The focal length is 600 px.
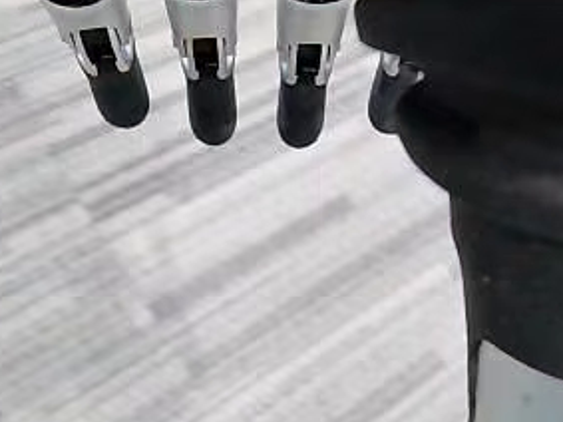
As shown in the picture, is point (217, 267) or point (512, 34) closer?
point (512, 34)

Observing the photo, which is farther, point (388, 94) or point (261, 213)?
point (261, 213)

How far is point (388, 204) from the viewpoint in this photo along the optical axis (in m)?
0.651

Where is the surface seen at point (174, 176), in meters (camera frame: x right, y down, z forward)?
(-0.108, -0.033, 0.610)

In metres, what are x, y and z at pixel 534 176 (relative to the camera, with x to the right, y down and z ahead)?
(0.027, -0.003, 0.065)

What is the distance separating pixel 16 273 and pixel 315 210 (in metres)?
0.295

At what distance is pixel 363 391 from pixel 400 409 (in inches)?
1.62

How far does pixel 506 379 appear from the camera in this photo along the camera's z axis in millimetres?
85

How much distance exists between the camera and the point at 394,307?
1.984ft

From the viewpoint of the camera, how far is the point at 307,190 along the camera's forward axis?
25.06 inches

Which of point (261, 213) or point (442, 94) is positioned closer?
point (442, 94)

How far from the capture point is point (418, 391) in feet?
1.887

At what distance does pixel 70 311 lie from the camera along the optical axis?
533 mm

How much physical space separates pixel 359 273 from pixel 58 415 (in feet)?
1.029

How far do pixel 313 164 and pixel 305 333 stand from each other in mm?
185

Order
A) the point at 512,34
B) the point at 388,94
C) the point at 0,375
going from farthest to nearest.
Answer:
the point at 0,375 > the point at 388,94 > the point at 512,34

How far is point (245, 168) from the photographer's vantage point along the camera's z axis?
631 millimetres

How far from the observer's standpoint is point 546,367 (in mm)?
78

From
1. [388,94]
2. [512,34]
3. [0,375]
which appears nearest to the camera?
[512,34]

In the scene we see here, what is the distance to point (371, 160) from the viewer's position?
0.669 metres

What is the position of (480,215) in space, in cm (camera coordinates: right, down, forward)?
(2.4, 0.1, 7.5)

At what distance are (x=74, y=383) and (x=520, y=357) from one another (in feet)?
1.631

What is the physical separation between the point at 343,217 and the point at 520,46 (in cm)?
57.5
